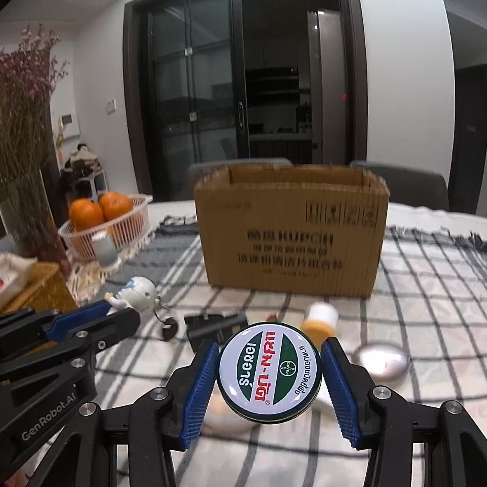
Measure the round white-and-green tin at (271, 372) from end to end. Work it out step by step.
Actual span ≈ 4.5 cm
Edges: (218, 372), (321, 372)
Apparent span = 321 - 218 = 103 px
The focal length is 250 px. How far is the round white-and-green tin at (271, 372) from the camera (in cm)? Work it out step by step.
Depth = focal length × actual span / apparent span = 250 × 4.5 / 103 = 10.9 cm
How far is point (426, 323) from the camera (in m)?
0.284
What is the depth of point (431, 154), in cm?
119.1
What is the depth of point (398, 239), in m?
0.479
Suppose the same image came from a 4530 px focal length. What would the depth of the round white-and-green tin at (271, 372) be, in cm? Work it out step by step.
Depth = focal length × actual span / apparent span = 4530 × 4.5 / 103 = 197.9 cm
